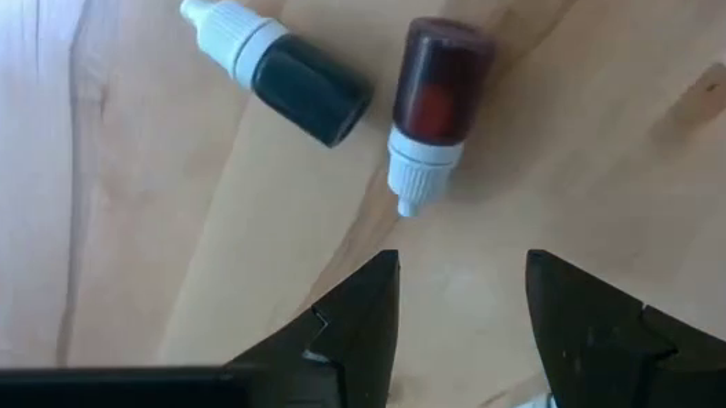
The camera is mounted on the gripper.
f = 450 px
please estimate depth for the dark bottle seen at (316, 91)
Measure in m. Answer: The depth is 0.11 m.
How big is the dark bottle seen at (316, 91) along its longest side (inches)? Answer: It measures roughly 2 in.
